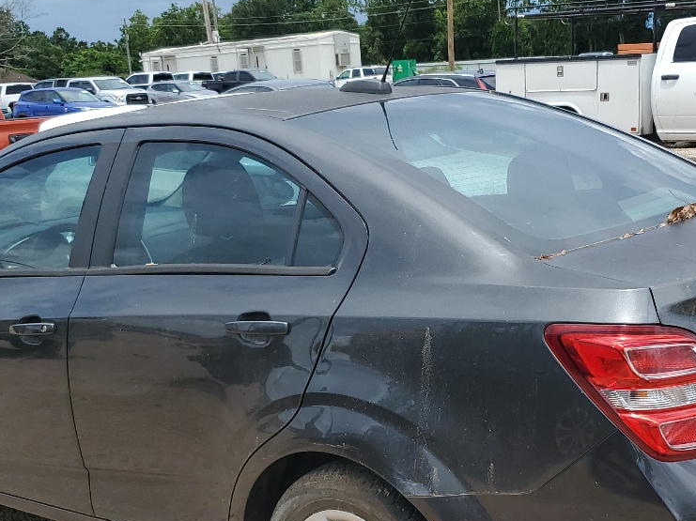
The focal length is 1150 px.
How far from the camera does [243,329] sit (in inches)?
131

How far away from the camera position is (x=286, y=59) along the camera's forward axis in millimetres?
61650

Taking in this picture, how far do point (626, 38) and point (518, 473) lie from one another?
163 ft

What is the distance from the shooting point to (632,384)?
2.65 metres

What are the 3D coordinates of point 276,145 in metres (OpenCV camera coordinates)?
(-0.21, -0.34, 3.49)

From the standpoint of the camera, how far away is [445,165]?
341 centimetres

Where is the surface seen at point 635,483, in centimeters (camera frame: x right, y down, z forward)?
(67, 52, 264)

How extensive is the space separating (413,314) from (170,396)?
95cm

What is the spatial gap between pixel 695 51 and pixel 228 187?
40.9 feet

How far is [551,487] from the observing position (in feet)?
9.01

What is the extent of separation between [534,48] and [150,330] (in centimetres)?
6310

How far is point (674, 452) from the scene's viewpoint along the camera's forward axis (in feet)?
8.67

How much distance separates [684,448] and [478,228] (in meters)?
0.80

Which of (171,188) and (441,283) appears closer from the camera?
(441,283)

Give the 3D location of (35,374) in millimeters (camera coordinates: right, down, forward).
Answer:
(-1066, 391, 3989)

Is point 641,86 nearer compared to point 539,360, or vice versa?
point 539,360

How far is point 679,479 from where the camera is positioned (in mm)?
2627

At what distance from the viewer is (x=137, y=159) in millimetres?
3858

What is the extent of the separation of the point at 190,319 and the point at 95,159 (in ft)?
2.70

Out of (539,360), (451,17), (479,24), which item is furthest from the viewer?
(479,24)

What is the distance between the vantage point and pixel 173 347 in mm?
3522

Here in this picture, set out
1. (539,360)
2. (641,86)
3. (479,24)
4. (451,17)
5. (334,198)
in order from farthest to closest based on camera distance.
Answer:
(479,24) > (451,17) > (641,86) > (334,198) > (539,360)

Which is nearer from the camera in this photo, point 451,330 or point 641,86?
point 451,330
